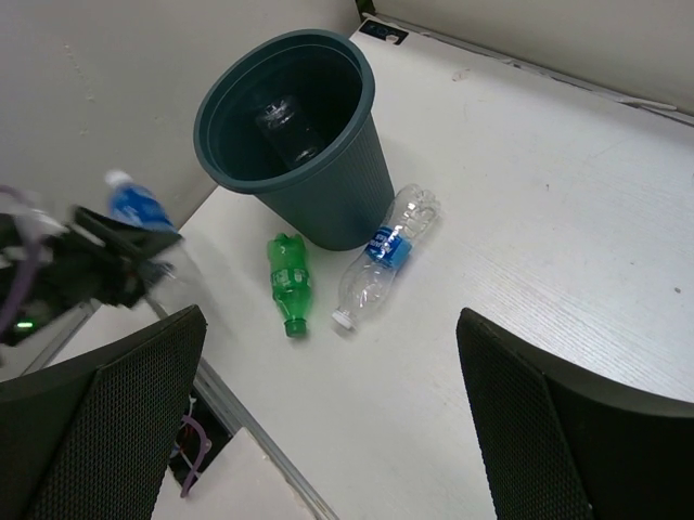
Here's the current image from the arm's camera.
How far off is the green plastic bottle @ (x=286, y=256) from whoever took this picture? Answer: I'd estimate 25.6 inches.
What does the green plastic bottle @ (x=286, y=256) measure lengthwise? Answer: It's 6.2 inches long.
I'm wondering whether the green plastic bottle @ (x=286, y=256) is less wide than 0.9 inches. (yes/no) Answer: No
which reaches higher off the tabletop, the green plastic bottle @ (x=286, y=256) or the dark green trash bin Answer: The dark green trash bin is taller.
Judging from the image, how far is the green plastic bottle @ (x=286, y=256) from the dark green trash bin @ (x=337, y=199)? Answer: Best guess: 6.1 inches.
